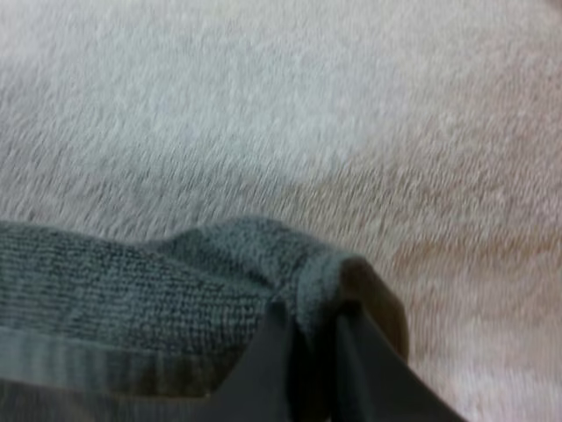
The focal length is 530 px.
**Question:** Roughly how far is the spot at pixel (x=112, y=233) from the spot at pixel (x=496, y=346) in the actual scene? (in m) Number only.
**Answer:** 0.25

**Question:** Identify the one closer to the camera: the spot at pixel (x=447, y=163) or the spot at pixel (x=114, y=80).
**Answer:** spot at pixel (x=447, y=163)

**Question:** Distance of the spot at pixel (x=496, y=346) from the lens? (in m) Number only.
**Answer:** 0.29

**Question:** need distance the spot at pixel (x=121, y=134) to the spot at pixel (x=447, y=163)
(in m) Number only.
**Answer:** 0.21

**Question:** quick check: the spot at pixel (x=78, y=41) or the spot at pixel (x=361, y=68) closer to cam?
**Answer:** spot at pixel (x=361, y=68)

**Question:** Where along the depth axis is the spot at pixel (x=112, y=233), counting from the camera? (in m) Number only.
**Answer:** 0.36

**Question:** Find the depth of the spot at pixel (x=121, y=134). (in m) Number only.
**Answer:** 0.37

